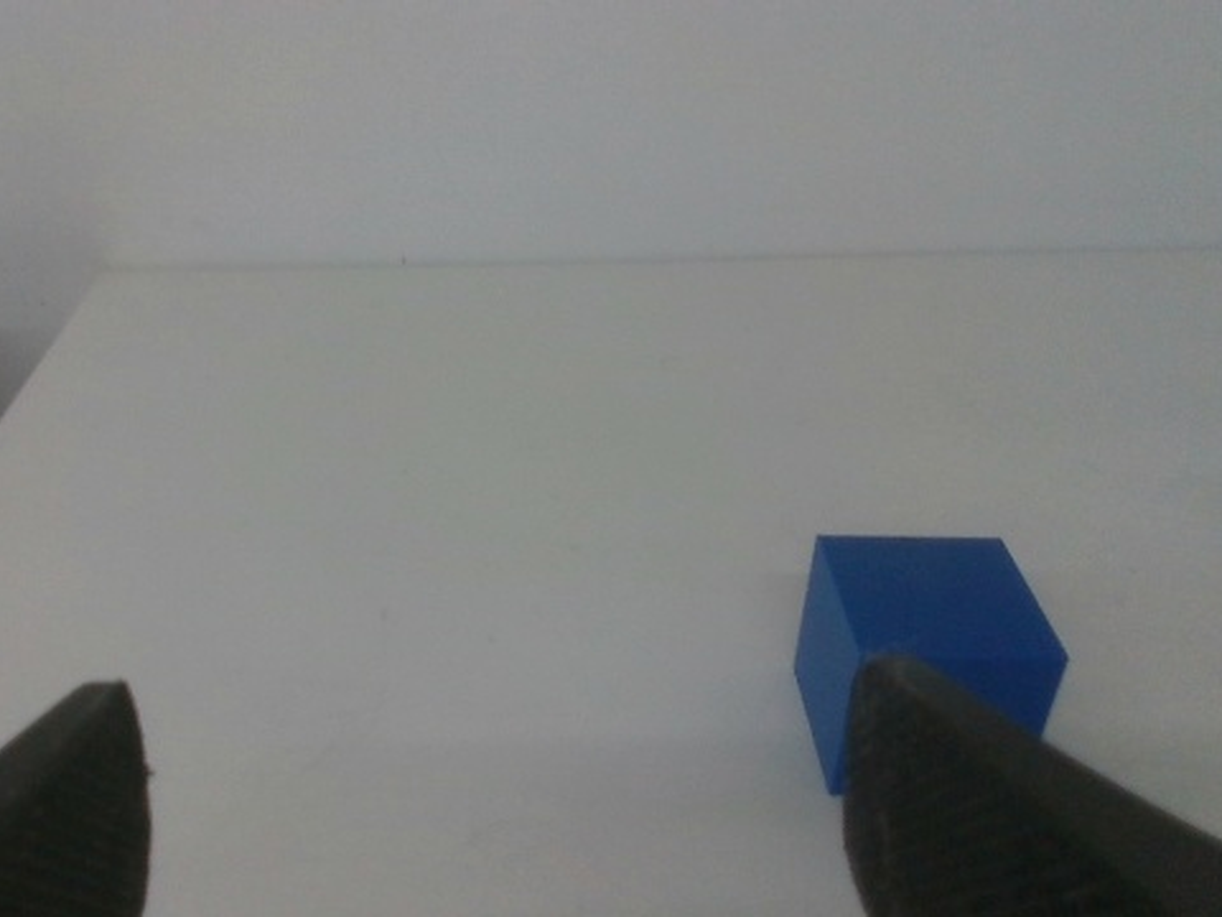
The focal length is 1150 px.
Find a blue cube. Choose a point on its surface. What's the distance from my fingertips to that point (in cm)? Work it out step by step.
Where the fingertips would meet: at (505, 759), depth ≈ 11.9 cm
Blue cube: at (922, 597), depth ≈ 30.0 cm
Forward = object depth - fingertip depth = 30.0 - 11.9 = 18.1 cm
Right of the fingertips ≈ 11.4 cm
Down from the fingertips ≈ 0.5 cm
Straight-line distance = √(forward² + right² + down²) = √(18.1² + 11.4² + 0.5²) = 21.4 cm
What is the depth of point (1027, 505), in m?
0.426
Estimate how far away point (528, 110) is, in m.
0.584
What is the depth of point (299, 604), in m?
0.393
